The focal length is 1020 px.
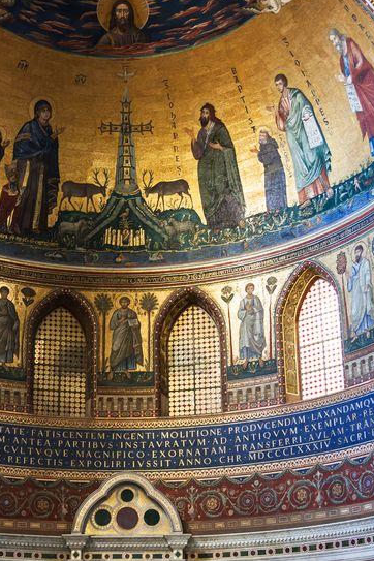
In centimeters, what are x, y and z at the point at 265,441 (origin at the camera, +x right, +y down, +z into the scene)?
(197, 406, 2571)

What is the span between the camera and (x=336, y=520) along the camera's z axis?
2374cm

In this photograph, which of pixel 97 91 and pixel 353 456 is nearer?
pixel 353 456

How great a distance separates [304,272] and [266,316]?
1514 mm

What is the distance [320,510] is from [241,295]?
20.4ft

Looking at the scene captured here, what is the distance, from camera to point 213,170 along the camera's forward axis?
28.2 meters

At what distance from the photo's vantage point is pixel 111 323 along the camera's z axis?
27891 millimetres

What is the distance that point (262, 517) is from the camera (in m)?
25.1

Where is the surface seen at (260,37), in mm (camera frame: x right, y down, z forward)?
(1859, -6149, 26551)

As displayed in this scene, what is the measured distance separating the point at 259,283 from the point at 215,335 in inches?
74.5

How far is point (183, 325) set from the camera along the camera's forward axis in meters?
28.1

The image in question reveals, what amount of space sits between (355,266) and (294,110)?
457 cm

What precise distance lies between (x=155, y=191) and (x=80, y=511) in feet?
29.7

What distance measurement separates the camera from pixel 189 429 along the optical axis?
2662 centimetres

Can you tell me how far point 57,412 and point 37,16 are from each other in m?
10.3

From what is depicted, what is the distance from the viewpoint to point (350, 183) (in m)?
25.7

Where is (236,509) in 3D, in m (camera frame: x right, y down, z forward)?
(1.24, 5.76, 25.46)

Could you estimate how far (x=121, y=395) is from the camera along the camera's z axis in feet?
89.8

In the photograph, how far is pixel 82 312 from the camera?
2802 cm

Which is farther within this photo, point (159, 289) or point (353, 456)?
point (159, 289)
